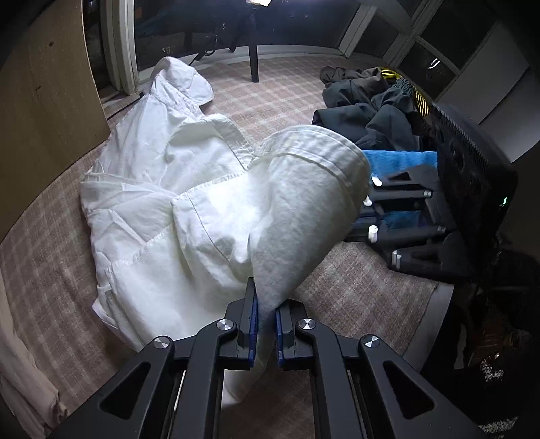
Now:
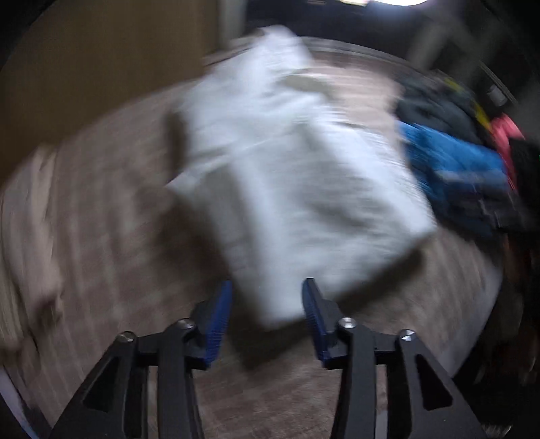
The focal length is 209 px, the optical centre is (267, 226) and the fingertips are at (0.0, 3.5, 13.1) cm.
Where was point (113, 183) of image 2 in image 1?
[56, 293]
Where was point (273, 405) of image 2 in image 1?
out of view
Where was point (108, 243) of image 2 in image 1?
[75, 355]
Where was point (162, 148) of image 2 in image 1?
[81, 252]
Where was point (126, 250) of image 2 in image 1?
[90, 359]
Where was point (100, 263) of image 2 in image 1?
[76, 371]
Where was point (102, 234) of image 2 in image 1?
[66, 346]
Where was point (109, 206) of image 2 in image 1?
[61, 320]
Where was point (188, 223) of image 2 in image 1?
[119, 338]
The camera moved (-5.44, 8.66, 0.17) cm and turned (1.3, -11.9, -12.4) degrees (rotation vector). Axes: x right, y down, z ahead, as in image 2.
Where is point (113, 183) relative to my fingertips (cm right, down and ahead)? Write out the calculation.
Same point in image 1: (56, 293)
Lens distortion: too large to triangulate
Depth ≈ 22.8 cm
Right of the camera ≈ -21.4 cm
Down from the camera ≈ -5.9 cm
From the fingertips = (right, down, depth) − fingertips = (-21.4, -5.9, 22.8) − (0.0, 3.5, 13.1) = (-21.4, -9.4, 9.7) cm
Would closing now pinch that exact spot? no
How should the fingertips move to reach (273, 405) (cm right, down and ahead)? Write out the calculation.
Same point in image 1: out of view, so can't triangulate
Depth ≈ 16.0 cm
Right of the camera ≈ 0.7 cm
Down from the camera ≈ 19.0 cm
From the fingertips = (right, down, depth) − fingertips = (0.7, 19.0, 16.0) − (0.0, 3.5, 13.1) = (0.7, 15.5, 2.9) cm
Would closing now pinch that exact spot? no
